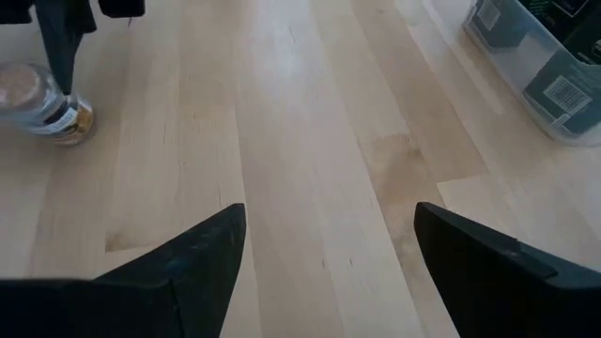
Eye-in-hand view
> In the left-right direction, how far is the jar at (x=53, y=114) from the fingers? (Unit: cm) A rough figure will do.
left: 18
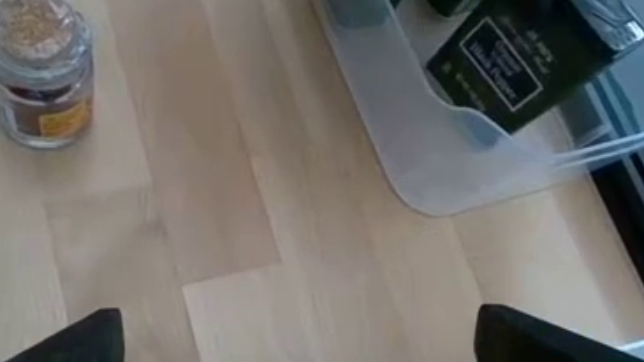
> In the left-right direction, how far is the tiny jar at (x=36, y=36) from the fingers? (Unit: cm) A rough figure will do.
left: 8
